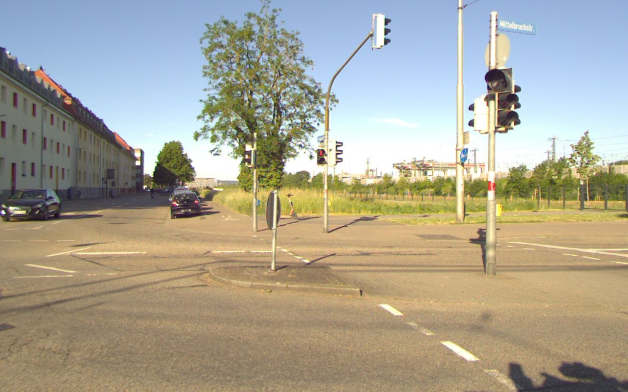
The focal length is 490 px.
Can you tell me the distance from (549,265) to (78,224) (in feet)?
48.8

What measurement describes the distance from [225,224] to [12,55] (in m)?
38.3

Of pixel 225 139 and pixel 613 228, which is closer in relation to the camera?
pixel 613 228

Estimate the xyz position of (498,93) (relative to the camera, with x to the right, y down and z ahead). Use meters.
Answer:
(3.00, -1.61, 8.13)

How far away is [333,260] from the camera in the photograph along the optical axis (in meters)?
8.71

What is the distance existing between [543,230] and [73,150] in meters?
62.0

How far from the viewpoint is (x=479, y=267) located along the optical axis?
850cm

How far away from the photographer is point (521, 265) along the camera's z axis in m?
9.04

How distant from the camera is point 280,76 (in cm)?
3778

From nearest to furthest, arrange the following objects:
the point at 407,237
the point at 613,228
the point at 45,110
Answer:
the point at 407,237 < the point at 613,228 < the point at 45,110

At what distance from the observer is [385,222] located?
2078 centimetres

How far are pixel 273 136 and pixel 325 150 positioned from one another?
67.8 ft

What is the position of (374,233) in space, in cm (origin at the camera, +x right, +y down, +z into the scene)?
(199, 117, 1645)

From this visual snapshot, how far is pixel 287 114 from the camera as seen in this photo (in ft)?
132

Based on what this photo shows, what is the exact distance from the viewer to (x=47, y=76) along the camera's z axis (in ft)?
219

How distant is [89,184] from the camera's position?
76.1m

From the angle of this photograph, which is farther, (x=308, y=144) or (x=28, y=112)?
(x=28, y=112)

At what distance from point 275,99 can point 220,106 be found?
5495 mm

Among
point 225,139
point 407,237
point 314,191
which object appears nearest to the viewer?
point 407,237

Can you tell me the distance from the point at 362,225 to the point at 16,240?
11833 millimetres

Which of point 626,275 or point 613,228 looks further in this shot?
point 613,228

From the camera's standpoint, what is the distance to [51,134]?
54.8m

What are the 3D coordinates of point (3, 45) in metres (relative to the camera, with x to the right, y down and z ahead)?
(-27.76, -12.92, 42.42)
